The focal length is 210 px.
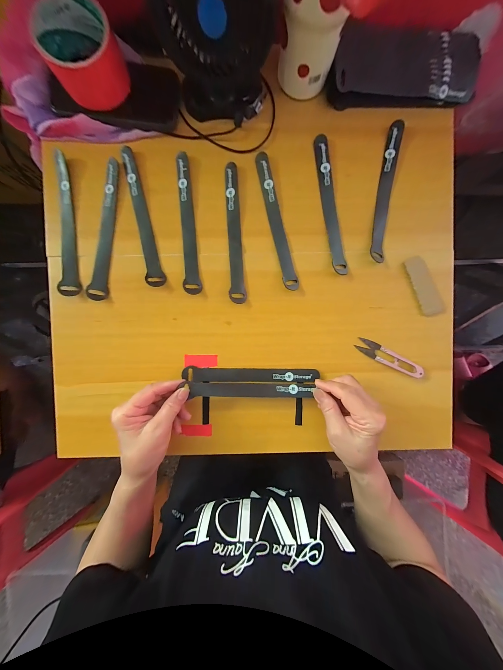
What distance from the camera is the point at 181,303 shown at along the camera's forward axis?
1.006ft

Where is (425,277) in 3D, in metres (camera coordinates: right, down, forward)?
(0.256, -0.084, 0.314)

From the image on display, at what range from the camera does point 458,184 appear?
80.4cm

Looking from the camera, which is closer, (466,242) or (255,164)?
(255,164)

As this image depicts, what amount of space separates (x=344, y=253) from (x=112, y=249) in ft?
1.106

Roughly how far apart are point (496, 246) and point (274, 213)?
1.000 metres

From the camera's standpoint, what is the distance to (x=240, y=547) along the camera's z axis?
238 mm

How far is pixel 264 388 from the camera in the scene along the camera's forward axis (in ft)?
1.026

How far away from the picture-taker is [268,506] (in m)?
0.291

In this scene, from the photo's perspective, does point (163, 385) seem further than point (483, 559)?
No

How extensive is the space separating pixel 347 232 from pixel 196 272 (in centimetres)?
22.6

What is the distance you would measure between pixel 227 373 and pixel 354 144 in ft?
1.235

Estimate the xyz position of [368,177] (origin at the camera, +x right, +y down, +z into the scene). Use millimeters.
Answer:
(170, -227, 309)

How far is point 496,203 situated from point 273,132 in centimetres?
97.7

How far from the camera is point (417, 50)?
0.289 metres

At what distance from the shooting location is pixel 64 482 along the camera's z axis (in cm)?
92.7

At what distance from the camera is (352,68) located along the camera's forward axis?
0.285 metres

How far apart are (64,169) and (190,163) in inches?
7.01

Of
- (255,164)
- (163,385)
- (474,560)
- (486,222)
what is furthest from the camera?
(474,560)

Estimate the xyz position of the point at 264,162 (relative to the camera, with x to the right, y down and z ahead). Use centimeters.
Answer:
(1.8, -24.5, 30.4)

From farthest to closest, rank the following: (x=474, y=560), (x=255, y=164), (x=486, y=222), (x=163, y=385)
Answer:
(x=474, y=560)
(x=486, y=222)
(x=255, y=164)
(x=163, y=385)

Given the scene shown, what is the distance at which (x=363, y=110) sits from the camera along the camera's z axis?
30.5 cm
